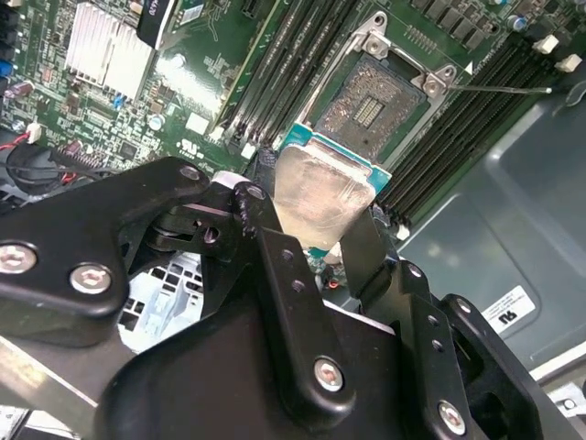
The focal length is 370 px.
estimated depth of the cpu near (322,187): 14.3cm
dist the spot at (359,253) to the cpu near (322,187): 2.9cm
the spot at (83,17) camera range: 20.5cm
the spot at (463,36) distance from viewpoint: 21.1cm
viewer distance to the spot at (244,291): 9.0cm
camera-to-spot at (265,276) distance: 7.9cm
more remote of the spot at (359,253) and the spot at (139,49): the spot at (139,49)
